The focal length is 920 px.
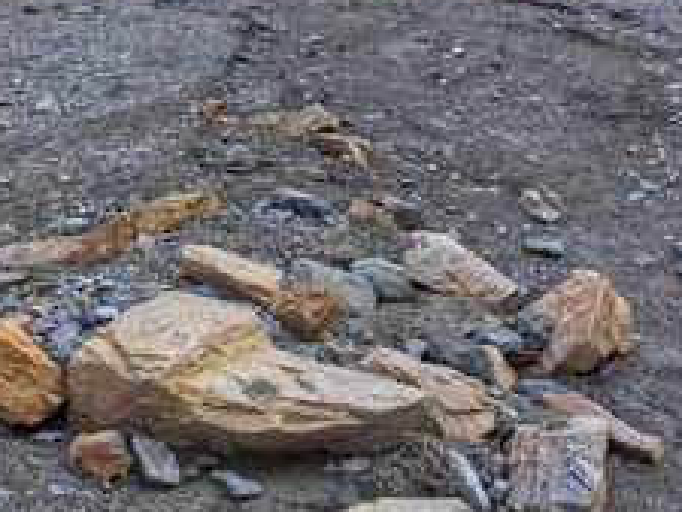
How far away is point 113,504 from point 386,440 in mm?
779

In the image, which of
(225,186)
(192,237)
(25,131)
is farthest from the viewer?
(25,131)

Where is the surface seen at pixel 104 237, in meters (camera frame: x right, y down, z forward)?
(-0.97, -0.07, 3.64)

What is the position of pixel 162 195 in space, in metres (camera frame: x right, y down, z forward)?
(-0.85, -0.28, 4.23)

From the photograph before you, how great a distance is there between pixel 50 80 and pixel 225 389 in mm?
4612

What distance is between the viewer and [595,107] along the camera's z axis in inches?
264

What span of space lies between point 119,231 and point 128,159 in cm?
119

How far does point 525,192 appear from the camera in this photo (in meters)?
5.04

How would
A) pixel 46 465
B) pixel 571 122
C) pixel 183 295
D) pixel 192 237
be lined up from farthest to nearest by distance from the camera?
pixel 571 122 → pixel 192 237 → pixel 183 295 → pixel 46 465

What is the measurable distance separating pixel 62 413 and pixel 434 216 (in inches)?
96.4

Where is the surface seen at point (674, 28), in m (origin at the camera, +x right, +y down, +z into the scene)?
(2.91, -2.02, 8.72)

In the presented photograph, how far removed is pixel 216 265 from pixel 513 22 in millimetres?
6572

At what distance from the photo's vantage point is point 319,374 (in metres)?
2.71

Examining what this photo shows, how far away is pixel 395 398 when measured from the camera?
264 cm

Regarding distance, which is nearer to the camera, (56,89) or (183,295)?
(183,295)

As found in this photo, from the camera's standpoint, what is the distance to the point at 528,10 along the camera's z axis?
983 cm

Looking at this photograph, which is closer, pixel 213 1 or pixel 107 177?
pixel 107 177

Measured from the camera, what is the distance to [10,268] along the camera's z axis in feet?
11.6

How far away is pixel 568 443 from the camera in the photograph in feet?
8.68

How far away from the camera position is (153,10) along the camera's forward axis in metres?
9.20

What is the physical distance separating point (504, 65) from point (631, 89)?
99cm

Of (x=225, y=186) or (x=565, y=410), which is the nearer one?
(x=565, y=410)

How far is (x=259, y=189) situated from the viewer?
4.45 meters
